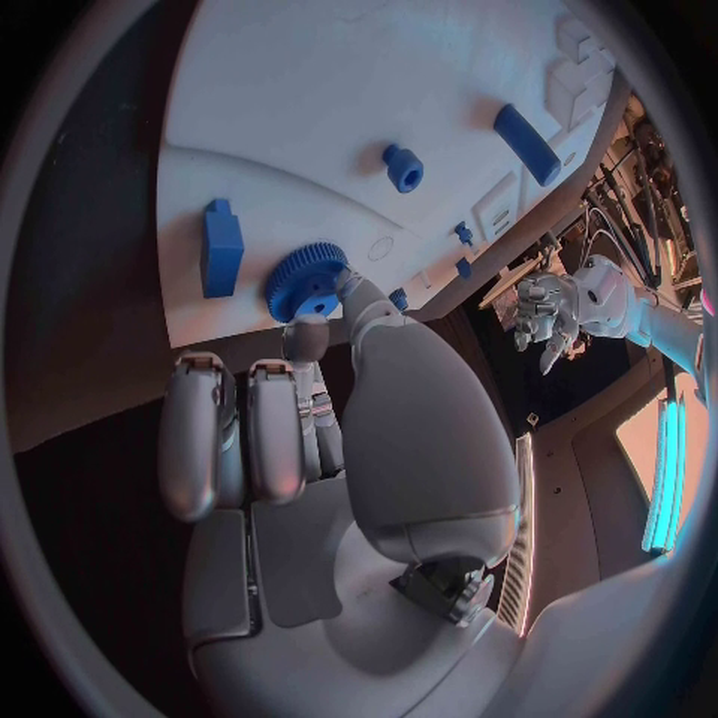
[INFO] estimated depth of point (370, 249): 14.3 centimeters
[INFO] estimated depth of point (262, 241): 8.9 centimeters
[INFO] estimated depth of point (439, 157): 7.7 centimeters
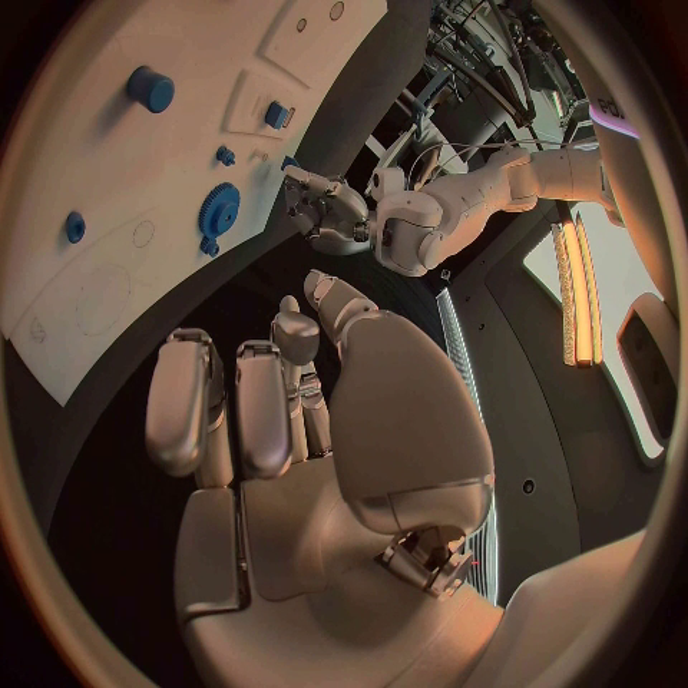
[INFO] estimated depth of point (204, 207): 16.5 centimeters
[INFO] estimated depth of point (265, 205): 30.0 centimeters
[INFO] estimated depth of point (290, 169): 23.2 centimeters
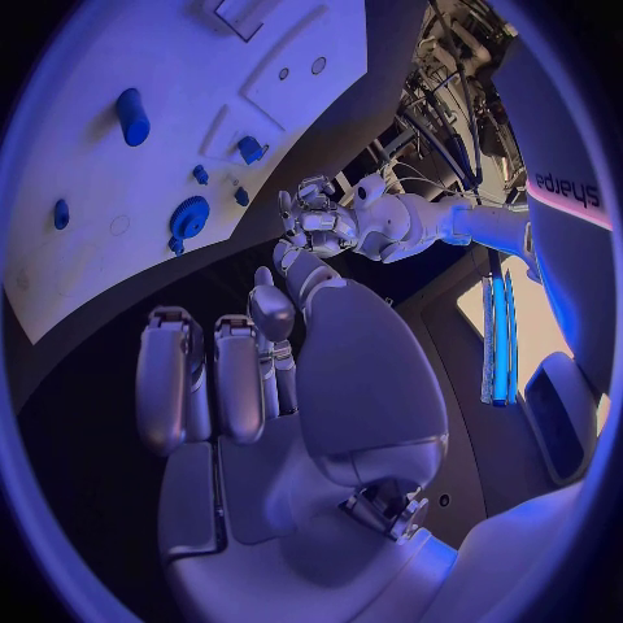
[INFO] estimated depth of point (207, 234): 28.4 centimeters
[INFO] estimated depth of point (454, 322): 176.6 centimeters
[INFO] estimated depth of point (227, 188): 23.0 centimeters
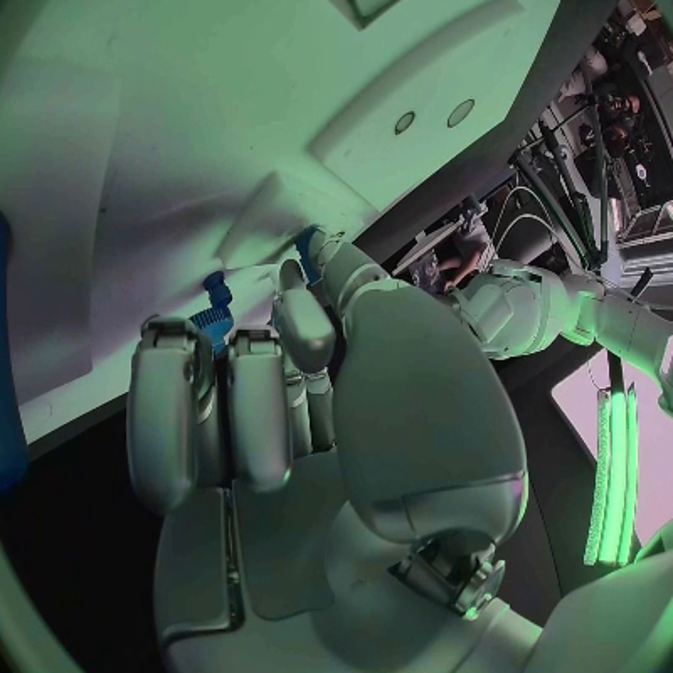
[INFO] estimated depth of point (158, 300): 10.1 centimeters
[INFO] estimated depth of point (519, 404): 195.4 centimeters
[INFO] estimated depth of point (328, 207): 13.0 centimeters
